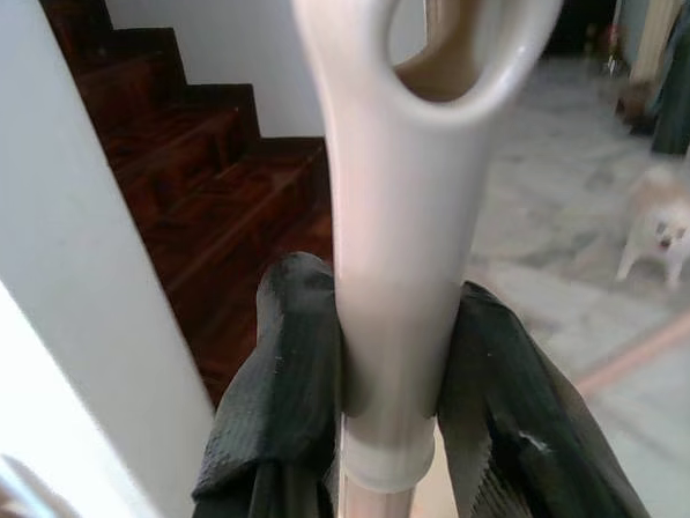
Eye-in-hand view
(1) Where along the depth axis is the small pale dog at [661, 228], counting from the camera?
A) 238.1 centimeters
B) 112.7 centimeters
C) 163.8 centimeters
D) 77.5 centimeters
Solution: B
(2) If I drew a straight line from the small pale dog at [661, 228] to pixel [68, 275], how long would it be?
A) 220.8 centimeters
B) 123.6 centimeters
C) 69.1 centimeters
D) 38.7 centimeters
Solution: B
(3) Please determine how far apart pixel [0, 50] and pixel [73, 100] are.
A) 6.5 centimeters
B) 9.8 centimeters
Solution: A
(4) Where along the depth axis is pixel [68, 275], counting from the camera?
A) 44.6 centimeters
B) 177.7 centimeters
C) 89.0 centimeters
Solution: A
